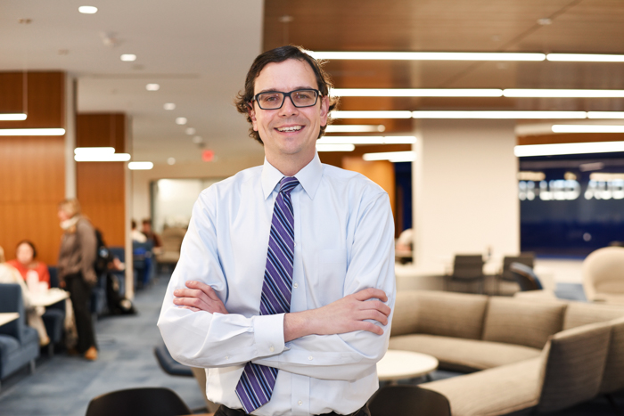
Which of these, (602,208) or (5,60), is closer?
(5,60)

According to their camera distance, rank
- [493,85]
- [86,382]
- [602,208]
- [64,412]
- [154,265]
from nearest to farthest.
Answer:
1. [64,412]
2. [86,382]
3. [493,85]
4. [154,265]
5. [602,208]

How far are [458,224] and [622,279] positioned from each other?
3.56 meters

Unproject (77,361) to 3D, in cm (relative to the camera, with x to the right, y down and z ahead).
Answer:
(-278, 182, 661)

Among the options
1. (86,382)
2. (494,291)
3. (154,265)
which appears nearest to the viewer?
(86,382)

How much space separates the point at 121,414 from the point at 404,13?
14.2 feet

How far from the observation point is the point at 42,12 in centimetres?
521

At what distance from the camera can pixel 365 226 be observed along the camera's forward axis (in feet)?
4.98

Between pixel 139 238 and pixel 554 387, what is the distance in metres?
11.7

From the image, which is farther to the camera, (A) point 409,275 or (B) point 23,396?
(A) point 409,275

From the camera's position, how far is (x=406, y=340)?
5727 mm

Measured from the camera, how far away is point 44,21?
18.0 feet

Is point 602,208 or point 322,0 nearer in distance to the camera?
point 322,0

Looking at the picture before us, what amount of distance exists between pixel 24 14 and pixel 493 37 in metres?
4.75

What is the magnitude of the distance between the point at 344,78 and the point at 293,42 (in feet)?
5.50

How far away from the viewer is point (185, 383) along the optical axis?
18.6 feet

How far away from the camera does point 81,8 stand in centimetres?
507

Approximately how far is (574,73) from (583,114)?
2.23 meters

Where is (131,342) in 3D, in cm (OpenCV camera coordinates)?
(-244, 182, 754)

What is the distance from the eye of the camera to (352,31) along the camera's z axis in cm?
581

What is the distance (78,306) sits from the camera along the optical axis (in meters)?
6.68

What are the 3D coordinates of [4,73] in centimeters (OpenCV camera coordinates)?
(-411, -180, 746)

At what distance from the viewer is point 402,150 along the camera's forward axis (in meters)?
15.3
